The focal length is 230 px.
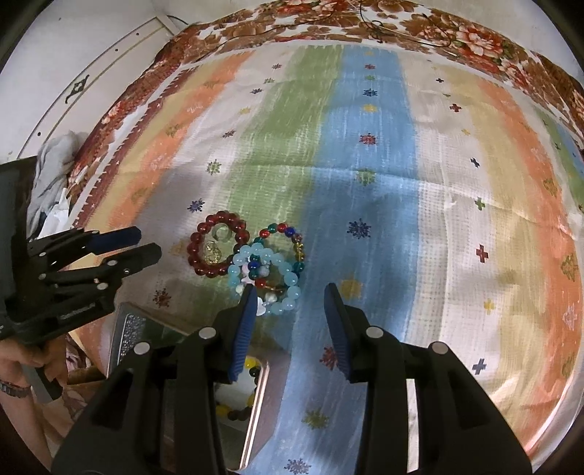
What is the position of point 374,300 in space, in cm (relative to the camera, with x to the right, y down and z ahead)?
(7.1, 5.4, 17.7)

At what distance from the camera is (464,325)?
0.476ft

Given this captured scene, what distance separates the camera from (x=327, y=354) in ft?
0.549

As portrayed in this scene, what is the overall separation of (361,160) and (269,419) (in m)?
0.262

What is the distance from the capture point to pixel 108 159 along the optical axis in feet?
1.247

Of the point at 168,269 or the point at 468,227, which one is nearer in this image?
the point at 468,227

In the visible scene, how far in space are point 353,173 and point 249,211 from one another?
0.120 m

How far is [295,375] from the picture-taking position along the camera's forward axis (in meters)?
0.165

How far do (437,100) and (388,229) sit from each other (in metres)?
0.264

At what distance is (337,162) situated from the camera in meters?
0.238

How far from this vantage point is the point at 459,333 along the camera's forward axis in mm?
144

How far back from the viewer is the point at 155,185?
29.0 centimetres

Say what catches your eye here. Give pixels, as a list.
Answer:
- dark-and-yellow beaded bracelet (237, 409)
- open metal box (244, 446)
- multicoloured bracelet (283, 243)
- pale blue bracelet (265, 280)

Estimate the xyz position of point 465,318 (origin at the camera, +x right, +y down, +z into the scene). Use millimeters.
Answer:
(157, 74, 148)

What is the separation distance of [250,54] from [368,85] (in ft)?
1.132

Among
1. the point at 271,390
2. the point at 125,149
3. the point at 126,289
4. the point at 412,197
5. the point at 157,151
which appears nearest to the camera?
the point at 271,390

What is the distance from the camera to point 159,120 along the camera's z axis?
0.379m

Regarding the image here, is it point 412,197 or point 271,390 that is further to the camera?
point 412,197
